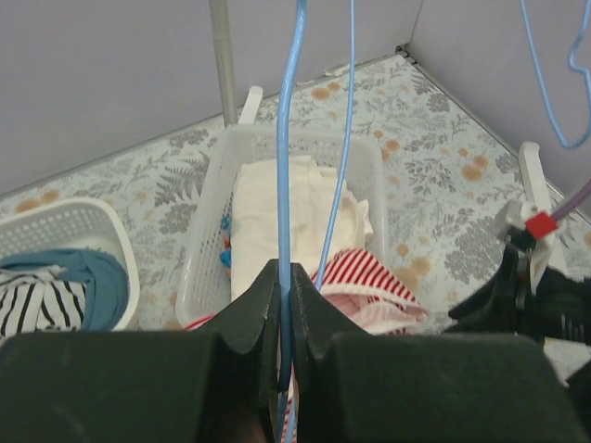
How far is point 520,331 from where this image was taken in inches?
13.46

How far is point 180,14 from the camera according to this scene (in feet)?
1.926

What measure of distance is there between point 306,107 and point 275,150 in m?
0.209

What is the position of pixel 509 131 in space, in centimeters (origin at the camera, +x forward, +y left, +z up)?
(77.9, -45.7, 19.3)

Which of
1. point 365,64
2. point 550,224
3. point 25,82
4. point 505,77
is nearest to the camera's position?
point 550,224

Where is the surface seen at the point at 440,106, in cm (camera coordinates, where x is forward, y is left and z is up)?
(80.7, -32.0, 25.5)

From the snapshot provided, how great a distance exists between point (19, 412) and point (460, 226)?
0.694 metres

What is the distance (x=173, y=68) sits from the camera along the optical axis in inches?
25.56

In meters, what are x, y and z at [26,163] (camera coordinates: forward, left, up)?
(0.632, 0.479, 0.103)

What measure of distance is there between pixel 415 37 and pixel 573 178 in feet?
1.596

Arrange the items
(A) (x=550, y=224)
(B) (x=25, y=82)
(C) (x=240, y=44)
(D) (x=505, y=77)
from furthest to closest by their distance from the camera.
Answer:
(D) (x=505, y=77) > (C) (x=240, y=44) > (B) (x=25, y=82) > (A) (x=550, y=224)

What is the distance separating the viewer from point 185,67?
66.0 centimetres

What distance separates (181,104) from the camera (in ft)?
2.336

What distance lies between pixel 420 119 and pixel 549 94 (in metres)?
0.230

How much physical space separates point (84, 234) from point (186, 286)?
0.813 feet

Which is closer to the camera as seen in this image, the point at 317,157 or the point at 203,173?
the point at 317,157

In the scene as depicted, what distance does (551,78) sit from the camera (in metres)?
0.667

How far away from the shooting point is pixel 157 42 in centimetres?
60.0

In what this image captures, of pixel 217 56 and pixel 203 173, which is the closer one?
pixel 217 56

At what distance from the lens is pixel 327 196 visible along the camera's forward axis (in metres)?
0.578

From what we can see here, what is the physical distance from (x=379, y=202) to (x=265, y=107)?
373 mm

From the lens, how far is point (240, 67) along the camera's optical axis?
2.374 feet

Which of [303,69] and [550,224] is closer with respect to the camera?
[550,224]
